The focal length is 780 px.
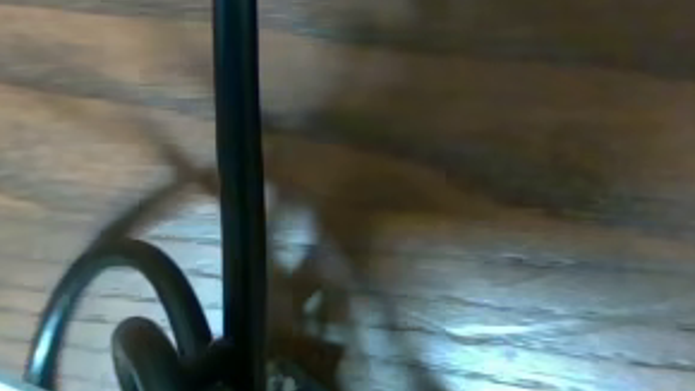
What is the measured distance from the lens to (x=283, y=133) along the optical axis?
0.118 meters

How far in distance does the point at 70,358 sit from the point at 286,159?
0.190 feet

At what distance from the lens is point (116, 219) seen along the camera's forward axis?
0.421 ft

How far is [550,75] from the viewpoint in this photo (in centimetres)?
10.8

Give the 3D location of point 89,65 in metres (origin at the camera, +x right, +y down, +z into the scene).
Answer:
(-0.042, -0.021, 0.123)

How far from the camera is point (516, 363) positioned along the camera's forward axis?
119 millimetres

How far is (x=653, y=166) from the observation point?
10.8 cm

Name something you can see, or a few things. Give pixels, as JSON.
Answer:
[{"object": "black cable", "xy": [233, 1]}]

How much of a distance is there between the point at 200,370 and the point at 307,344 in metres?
0.040

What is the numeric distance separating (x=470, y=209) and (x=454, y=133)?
1.1 cm

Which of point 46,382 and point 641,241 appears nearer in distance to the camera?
point 641,241

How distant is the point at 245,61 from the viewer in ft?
0.374

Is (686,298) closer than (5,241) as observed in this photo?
Yes

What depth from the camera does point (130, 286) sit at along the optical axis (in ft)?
0.430

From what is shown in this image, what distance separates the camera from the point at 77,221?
0.130 meters

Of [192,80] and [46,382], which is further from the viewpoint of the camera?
[46,382]

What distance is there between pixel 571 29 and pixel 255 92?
44 millimetres

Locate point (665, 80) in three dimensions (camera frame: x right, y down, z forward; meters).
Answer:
(0.039, -0.014, 0.105)
